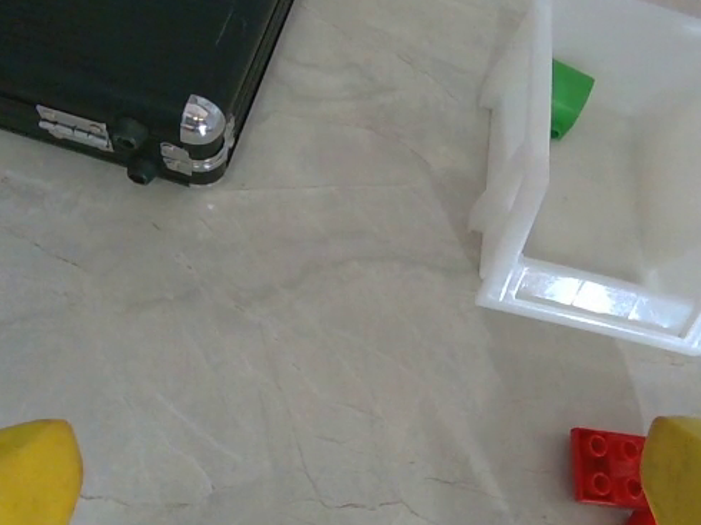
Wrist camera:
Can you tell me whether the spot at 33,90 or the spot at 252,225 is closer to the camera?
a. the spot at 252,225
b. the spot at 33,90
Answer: b
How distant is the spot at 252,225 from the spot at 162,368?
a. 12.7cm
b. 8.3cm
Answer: b
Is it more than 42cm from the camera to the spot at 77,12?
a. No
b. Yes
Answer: a
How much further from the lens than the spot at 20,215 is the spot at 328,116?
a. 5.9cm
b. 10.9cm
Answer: a
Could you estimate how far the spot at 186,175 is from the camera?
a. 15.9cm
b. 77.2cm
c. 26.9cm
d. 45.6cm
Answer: c
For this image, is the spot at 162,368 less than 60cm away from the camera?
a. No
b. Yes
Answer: b
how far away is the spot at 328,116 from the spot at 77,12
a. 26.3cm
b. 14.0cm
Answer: b
